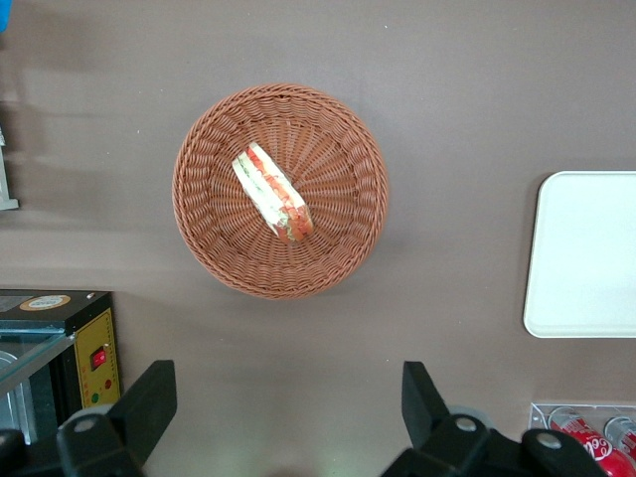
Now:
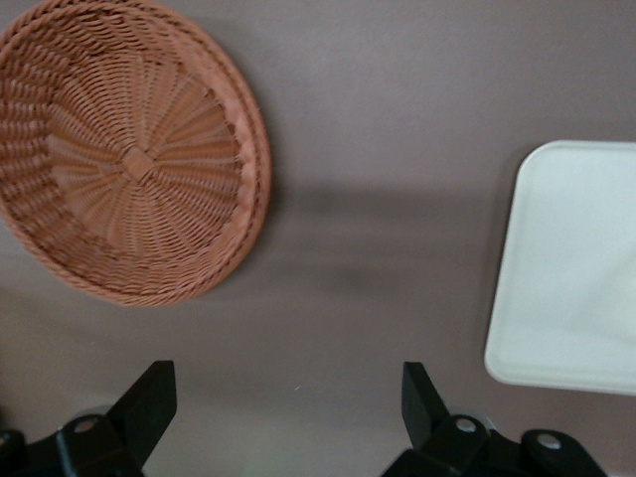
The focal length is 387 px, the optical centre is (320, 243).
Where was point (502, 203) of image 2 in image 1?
[530, 211]
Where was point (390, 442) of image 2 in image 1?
[457, 398]
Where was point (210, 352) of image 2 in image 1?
[320, 338]
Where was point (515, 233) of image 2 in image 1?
[540, 231]
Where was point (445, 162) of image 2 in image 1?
[493, 186]
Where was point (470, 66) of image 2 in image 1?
[507, 125]
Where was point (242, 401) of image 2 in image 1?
[343, 377]
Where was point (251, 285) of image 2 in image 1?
[356, 281]
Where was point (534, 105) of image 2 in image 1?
[547, 148]
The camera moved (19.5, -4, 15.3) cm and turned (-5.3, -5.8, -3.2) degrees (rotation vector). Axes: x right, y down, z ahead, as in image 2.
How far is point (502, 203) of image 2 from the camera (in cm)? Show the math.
In image 1: (530, 211)
Lens distortion: small
With the camera's turn undone = (530, 211) rotated by (5.3, 5.8, 3.2) degrees = (589, 185)
Disparity in x = 589 - 502 = 87 px
Pixels from centre = 589 - 320 = 269 px
Depth = (focal length · move right - pixels from centre · move ahead) / disparity = (387 · 19.5 - 269 · 15.3) / 87 = (7546.5 - 4115.7) / 87 = 3430.8 / 87 = 39.4 cm
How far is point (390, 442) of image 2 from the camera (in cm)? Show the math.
In image 1: (457, 398)
Lens distortion: small
With the camera's turn undone = (457, 398) rotated by (5.3, 5.8, 3.2) degrees = (489, 372)
Disparity in x = 489 - 390 = 99 px
Pixels from centre = 489 - 320 = 169 px
Depth = (focal length · move right - pixels from centre · move ahead) / disparity = (387 · 19.5 - 169 · 15.3) / 99 = (7546.5 - 2585.7) / 99 = 4960.8 / 99 = 50.1 cm
